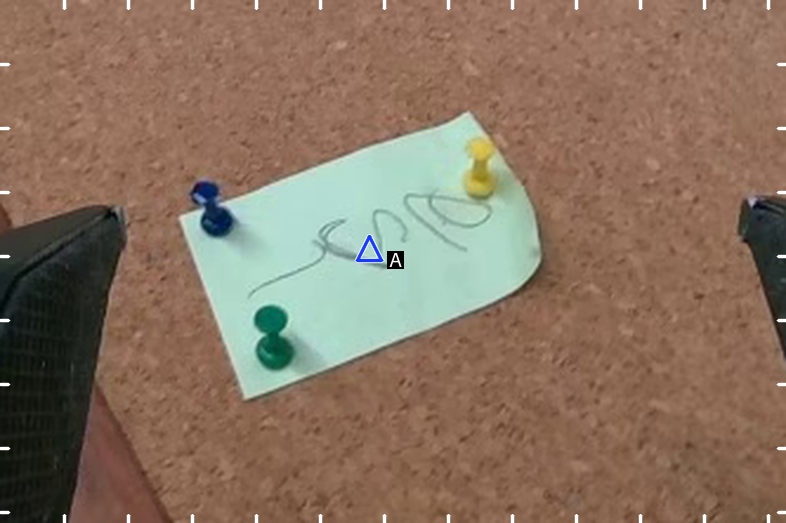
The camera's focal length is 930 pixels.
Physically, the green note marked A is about 2.9 inches in length.
